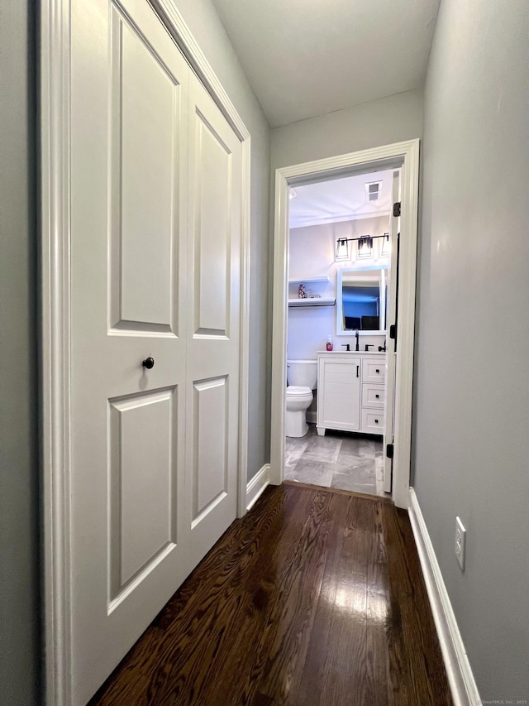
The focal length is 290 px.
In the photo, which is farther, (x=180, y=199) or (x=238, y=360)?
(x=238, y=360)

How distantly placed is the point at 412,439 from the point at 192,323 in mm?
1410

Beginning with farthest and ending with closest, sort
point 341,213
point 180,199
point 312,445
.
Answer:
point 341,213 > point 312,445 > point 180,199

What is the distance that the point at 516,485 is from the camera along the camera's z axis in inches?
21.3

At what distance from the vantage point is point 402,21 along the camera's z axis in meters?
1.32

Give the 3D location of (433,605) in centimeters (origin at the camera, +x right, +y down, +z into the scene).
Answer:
(59, 88, 101)

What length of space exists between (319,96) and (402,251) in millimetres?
1036

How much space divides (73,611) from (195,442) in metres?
0.60

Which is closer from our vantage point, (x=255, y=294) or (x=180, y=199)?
(x=180, y=199)

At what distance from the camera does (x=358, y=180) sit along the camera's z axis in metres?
2.65

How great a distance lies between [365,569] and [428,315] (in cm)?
115

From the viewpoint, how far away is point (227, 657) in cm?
86

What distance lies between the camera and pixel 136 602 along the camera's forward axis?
90 cm

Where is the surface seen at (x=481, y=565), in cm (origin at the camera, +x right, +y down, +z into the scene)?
(50, 49, 67)

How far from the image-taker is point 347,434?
10.4 feet

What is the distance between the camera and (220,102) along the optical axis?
132 cm

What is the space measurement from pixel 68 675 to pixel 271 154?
98.8 inches

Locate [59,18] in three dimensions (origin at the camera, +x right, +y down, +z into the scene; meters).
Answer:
(-0.44, -0.72, 0.62)

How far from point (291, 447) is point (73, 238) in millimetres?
2522

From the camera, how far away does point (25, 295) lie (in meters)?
0.61

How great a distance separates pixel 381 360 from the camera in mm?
2893

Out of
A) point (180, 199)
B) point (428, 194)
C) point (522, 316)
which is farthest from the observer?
point (428, 194)

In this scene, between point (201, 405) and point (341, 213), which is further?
point (341, 213)
